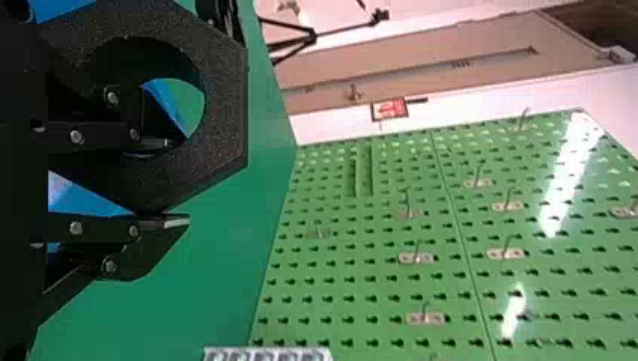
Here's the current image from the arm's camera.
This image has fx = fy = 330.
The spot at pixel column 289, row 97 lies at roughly one hundred ninety-four centimetres from the camera.
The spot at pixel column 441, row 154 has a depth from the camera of one hundred five centimetres.
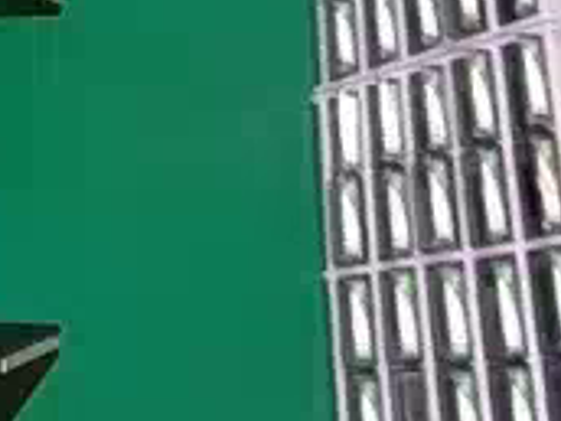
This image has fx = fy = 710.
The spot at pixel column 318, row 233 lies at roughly sixty-one centimetres from the camera.
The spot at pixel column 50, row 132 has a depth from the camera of forty-three centimetres.
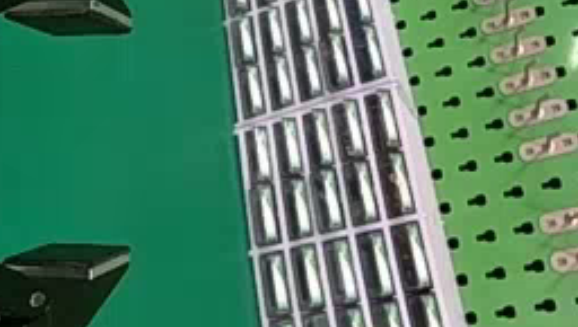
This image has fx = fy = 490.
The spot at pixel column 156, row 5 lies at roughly fifty-six centimetres from the camera.
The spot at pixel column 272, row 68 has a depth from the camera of sixty-six centimetres.
